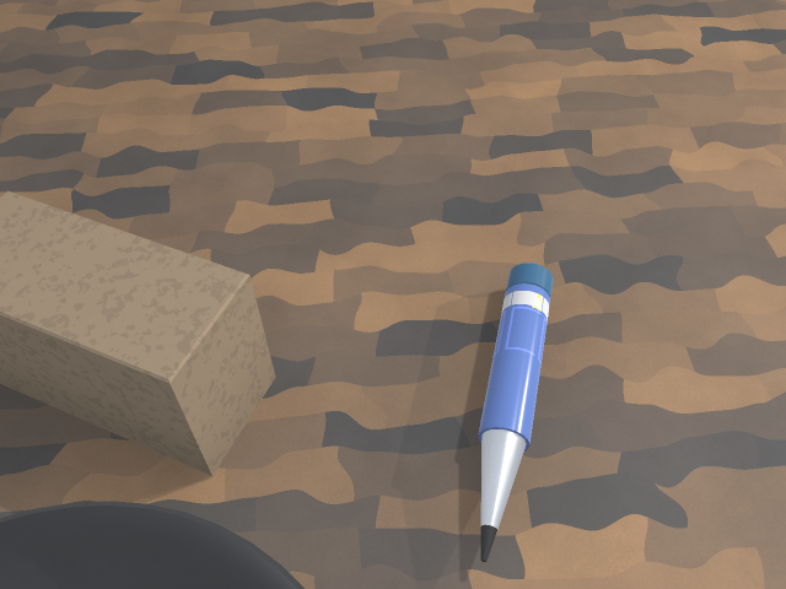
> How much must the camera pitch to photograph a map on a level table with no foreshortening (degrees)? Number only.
39
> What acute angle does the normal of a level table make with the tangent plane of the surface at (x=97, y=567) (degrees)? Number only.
27
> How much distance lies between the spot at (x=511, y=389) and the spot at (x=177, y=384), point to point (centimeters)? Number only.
11.9
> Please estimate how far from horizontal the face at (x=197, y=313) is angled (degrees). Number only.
0
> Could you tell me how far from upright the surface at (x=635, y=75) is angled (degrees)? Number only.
90
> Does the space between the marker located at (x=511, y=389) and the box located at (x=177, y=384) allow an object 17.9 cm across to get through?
No.
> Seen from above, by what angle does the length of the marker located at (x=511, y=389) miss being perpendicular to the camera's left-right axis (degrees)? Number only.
15
